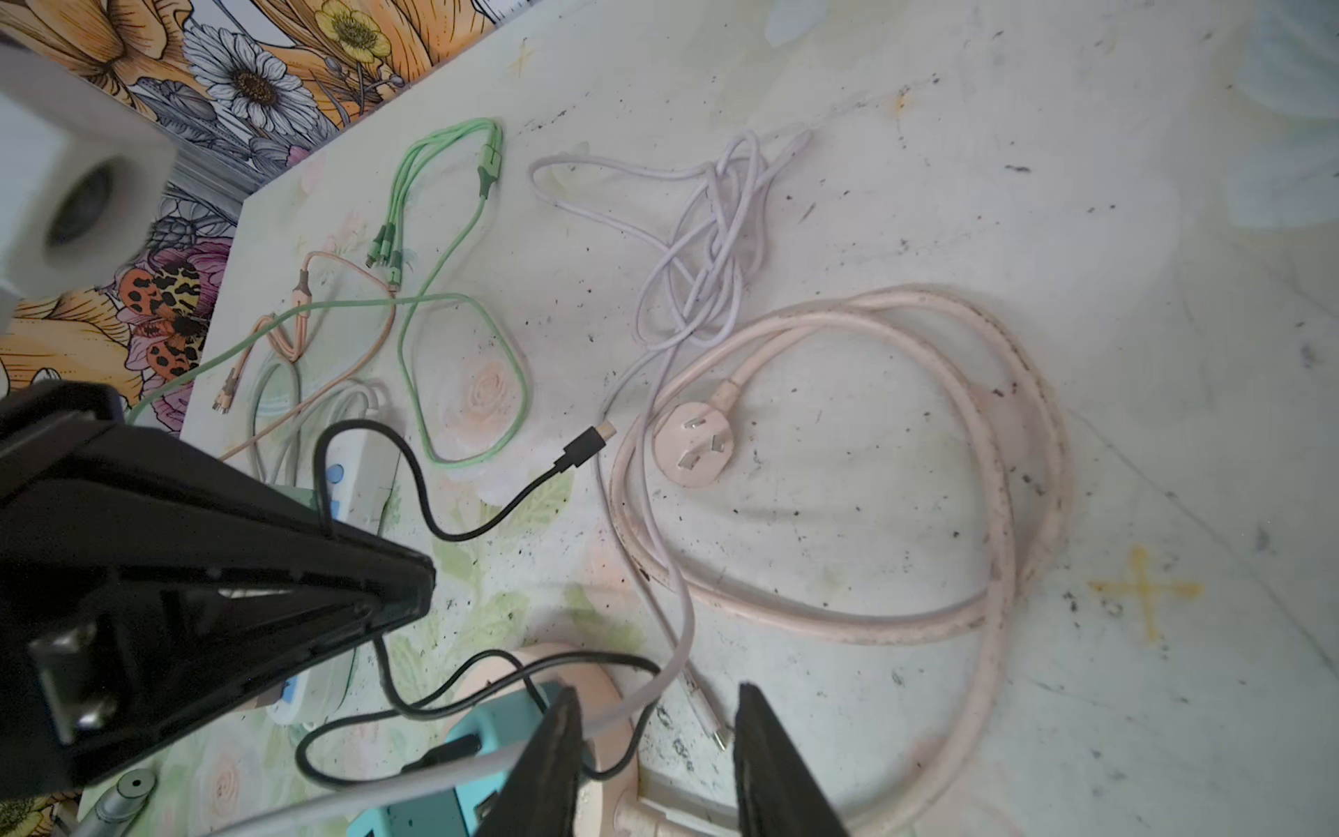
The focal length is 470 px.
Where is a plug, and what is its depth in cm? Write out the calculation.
Pixel: (694, 437)
Opposite edges: (669, 478), (718, 408)
Apparent size = sqrt((718 - 669)**2 + (478 - 408)**2) = 85 px
True size ~ 3.7 cm
Depth = focal length * true size / apparent size = 470 * 3.7 / 85 = 20.5 cm
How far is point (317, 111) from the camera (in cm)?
56.4
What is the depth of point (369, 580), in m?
0.124
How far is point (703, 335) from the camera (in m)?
0.241
